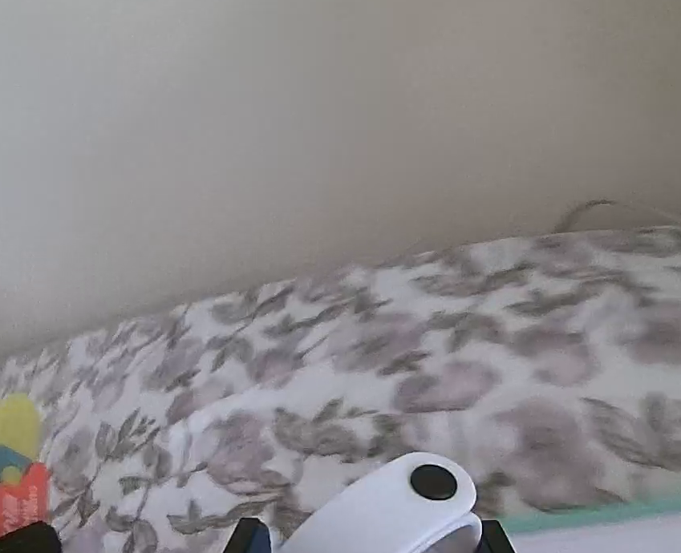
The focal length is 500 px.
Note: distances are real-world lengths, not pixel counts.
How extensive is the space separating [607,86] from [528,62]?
0.07m

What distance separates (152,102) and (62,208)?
188mm

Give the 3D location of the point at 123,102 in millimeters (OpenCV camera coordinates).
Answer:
(-208, -181, 433)

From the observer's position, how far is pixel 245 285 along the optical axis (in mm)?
533

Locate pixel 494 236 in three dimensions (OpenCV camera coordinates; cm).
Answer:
(14.1, -4.1, 44.6)

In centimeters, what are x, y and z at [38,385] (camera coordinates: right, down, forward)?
(-40.0, 11.9, 55.3)

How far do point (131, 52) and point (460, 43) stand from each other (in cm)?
28.6

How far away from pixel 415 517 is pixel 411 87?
0.37 metres

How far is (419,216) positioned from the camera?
45.2 centimetres

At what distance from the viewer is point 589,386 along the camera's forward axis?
0.27 m

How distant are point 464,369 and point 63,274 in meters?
0.52

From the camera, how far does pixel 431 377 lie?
32.3 centimetres

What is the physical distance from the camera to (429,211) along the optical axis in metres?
0.45

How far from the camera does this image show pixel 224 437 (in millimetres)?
344

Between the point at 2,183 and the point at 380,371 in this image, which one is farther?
the point at 2,183

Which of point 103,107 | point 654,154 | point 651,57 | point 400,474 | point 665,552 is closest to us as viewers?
point 400,474

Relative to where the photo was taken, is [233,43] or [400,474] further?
[233,43]

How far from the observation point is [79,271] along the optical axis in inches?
22.33

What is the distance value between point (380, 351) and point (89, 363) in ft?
1.22

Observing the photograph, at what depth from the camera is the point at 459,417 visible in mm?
286

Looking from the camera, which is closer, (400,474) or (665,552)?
(400,474)

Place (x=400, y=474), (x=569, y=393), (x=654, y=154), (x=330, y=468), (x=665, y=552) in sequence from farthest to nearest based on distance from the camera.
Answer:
(x=654, y=154)
(x=330, y=468)
(x=569, y=393)
(x=665, y=552)
(x=400, y=474)

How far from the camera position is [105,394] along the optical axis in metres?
0.47
